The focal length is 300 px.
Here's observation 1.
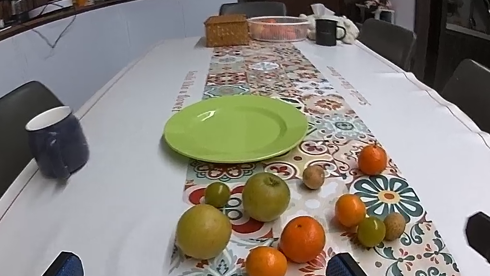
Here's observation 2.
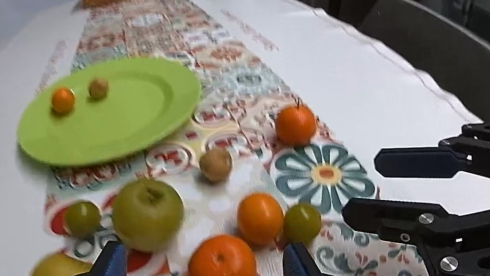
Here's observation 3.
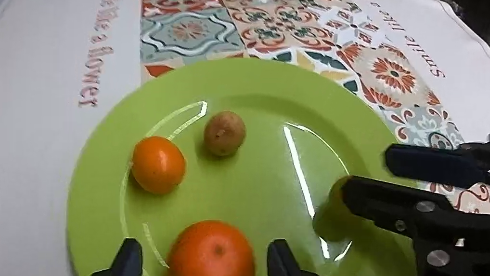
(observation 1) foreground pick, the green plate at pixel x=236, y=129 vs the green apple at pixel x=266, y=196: the green apple
